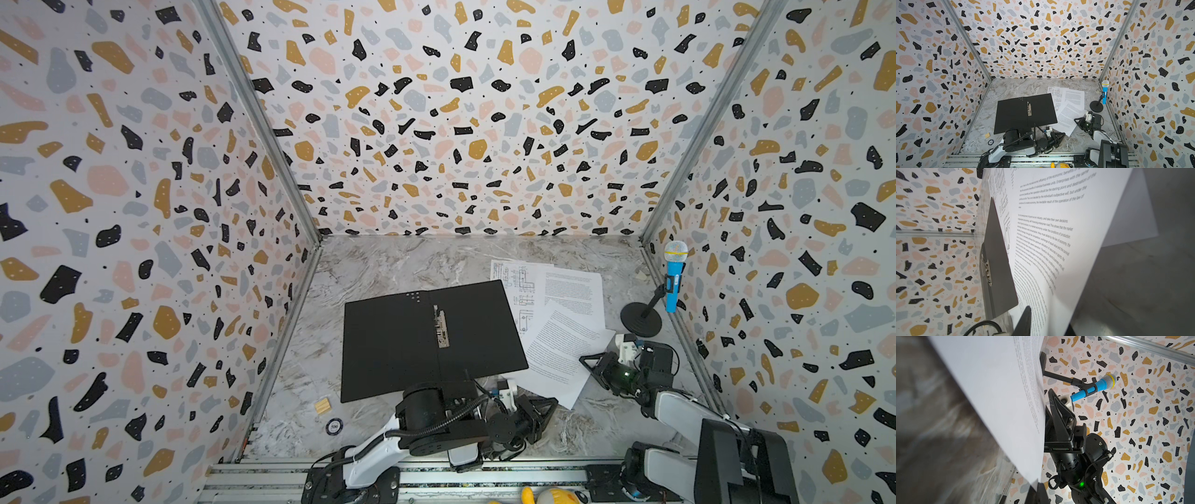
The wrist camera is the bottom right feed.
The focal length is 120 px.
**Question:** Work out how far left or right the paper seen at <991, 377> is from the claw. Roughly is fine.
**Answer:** left 2 centimeters

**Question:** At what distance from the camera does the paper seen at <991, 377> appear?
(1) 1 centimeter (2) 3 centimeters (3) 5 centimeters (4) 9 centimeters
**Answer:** (3) 5 centimeters

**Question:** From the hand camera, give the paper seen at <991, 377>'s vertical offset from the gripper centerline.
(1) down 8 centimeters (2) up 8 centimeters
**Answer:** (2) up 8 centimeters

